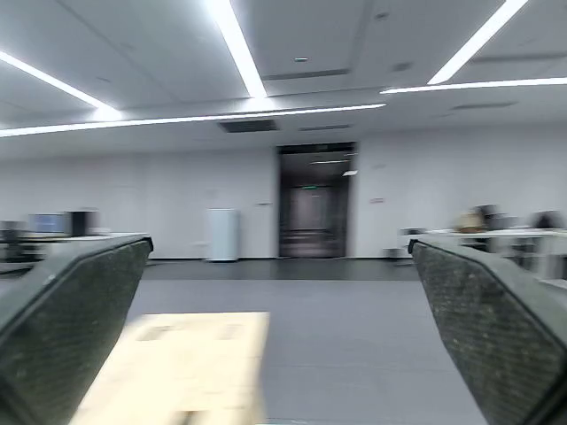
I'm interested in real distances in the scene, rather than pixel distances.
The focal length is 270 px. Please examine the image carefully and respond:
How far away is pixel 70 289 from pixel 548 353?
0.116m

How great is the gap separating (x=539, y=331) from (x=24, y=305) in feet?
0.393

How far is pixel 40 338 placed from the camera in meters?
0.066

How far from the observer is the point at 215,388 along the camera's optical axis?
0.598m

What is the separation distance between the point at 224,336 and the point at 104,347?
80.7 cm

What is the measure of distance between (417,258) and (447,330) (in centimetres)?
2.4

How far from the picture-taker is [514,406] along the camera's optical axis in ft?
0.223

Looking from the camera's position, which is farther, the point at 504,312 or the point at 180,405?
the point at 180,405

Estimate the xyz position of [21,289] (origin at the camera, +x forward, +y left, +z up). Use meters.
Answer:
(0.065, 0.064, -0.015)

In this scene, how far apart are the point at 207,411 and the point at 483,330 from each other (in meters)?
0.609

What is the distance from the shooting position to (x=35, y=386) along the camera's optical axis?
0.065m

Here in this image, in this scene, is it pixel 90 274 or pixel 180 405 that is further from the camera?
pixel 180 405

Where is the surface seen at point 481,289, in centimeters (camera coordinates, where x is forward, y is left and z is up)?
(7.1, -5.2, -1.6)

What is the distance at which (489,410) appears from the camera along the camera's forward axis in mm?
76

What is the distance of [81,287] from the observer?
7.3 cm

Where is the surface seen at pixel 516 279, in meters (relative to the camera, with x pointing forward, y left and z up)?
(0.068, -0.059, -0.013)

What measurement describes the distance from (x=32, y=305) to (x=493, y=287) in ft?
0.372

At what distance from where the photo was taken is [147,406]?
54.7 cm

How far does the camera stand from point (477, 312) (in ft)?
0.240

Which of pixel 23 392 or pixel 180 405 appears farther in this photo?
pixel 180 405

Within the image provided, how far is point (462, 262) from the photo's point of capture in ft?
0.243
